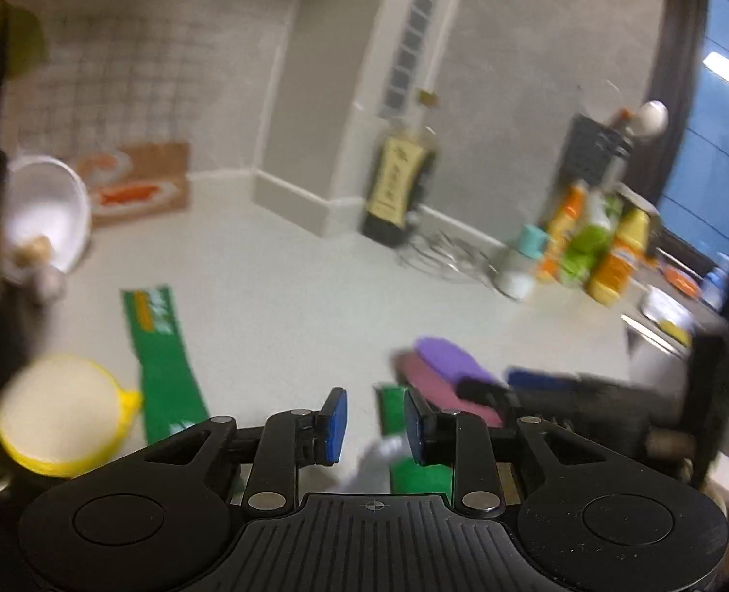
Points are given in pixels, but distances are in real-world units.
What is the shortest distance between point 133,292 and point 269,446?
0.315 metres

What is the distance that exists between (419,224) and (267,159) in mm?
306

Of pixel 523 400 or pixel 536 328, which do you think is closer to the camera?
pixel 523 400

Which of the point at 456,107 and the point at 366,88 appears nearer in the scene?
the point at 366,88

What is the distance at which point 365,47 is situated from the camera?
436 mm

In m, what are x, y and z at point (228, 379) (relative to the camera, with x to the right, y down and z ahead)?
(-0.113, 0.068, 0.282)

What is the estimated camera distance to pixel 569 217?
606 millimetres

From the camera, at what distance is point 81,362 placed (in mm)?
213

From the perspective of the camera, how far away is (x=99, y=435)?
0.560 ft

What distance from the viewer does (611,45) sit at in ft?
1.229

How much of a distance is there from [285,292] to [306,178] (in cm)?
24.3

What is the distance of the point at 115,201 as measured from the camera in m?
0.428

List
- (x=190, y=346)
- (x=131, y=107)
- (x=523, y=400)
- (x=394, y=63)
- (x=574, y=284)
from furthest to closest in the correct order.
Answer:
(x=574, y=284) > (x=394, y=63) > (x=131, y=107) > (x=190, y=346) > (x=523, y=400)

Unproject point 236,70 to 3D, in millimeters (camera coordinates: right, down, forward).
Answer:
(-209, -368, 483)

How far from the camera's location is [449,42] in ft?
1.739

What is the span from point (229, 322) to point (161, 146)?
328mm

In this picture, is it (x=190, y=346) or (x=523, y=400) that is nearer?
(x=523, y=400)

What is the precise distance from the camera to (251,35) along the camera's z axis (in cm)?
45.9

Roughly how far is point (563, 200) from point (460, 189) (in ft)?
0.693

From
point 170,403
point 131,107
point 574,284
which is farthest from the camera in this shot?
point 574,284

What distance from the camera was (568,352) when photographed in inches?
17.83

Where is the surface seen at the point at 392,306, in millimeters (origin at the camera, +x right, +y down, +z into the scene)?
(34, 13, 444)

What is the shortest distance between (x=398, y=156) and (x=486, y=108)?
0.622ft
